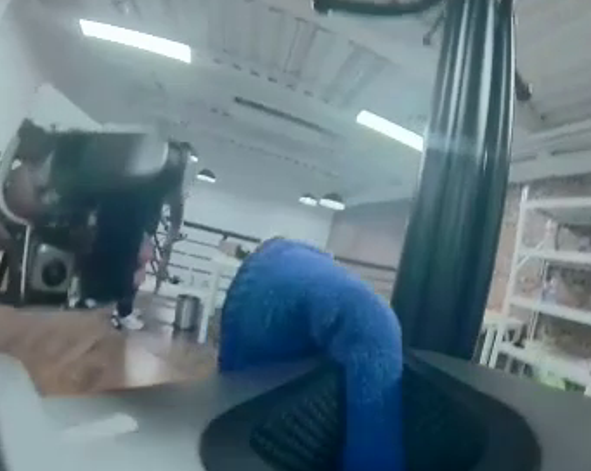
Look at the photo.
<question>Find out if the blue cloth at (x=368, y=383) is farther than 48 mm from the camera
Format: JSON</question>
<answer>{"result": true}</answer>
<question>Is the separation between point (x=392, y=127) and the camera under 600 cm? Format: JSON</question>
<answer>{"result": true}</answer>
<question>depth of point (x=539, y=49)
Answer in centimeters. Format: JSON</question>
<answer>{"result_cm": 114.2}</answer>
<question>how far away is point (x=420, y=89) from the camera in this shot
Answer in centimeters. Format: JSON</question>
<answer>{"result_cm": 237.2}</answer>
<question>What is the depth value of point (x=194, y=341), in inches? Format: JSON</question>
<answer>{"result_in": 97.9}</answer>
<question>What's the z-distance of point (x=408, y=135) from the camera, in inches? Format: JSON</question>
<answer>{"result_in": 94.3}</answer>
